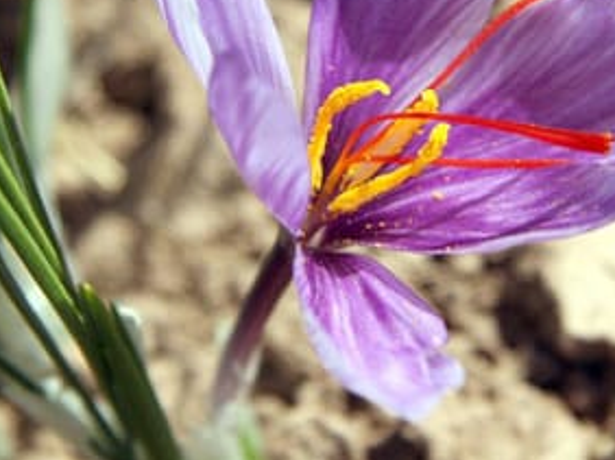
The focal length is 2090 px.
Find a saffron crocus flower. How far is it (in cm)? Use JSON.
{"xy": [413, 92], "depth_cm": 19.0}
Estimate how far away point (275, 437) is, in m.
0.213
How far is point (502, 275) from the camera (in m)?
0.224
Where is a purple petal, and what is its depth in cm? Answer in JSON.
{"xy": [214, 11], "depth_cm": 17.2}
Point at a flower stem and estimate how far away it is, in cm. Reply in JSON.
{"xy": [251, 325], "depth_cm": 18.5}
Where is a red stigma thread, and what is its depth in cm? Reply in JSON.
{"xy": [513, 129], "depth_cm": 17.5}
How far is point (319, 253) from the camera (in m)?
0.183
